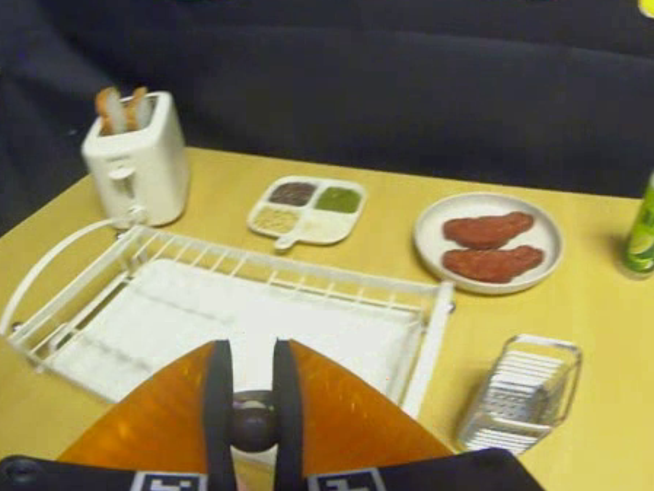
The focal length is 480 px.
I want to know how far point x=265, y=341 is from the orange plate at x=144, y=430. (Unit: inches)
Roughly 16.3 inches.
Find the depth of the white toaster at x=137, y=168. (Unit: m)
Roughly 0.612 meters.
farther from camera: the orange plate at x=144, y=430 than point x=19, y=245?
No.
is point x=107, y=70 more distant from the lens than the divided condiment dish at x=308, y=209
Yes.
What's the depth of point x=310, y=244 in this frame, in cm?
Roughly 65.7 centimeters.
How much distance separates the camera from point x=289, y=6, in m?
Roughly 0.707 meters.
